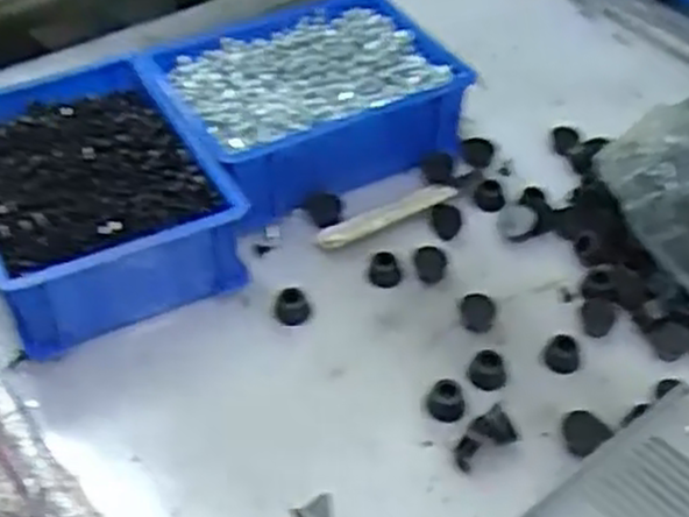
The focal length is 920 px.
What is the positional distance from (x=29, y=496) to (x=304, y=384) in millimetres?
161

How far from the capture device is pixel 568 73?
0.758 meters

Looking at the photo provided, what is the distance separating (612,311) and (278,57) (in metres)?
0.305

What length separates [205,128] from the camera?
0.609m

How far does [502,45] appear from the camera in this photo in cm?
79.0

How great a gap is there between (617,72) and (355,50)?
224mm

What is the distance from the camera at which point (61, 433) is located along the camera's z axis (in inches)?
20.01

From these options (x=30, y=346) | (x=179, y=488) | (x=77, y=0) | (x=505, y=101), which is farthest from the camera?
(x=77, y=0)

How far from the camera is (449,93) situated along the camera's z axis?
2.148 feet

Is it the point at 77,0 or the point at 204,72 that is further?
the point at 77,0

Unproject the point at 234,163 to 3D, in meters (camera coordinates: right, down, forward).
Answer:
(-0.067, -0.057, 0.580)

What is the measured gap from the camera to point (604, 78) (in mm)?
758

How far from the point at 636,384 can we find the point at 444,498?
0.136m

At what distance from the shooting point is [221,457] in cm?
49.8

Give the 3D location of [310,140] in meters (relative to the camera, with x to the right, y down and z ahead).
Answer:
(-0.021, -0.074, 0.600)

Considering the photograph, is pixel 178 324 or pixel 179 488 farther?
pixel 178 324

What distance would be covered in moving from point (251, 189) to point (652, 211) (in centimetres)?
25.1

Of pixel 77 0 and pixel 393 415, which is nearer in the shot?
pixel 393 415

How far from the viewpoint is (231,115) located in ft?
2.057

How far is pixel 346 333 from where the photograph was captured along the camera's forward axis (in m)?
0.564

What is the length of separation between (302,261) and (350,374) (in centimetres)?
9.6

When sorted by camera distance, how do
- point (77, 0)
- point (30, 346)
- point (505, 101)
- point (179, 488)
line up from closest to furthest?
point (179, 488) < point (30, 346) < point (505, 101) < point (77, 0)

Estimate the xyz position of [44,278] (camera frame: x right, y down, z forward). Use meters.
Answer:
(-0.163, 0.012, 0.513)
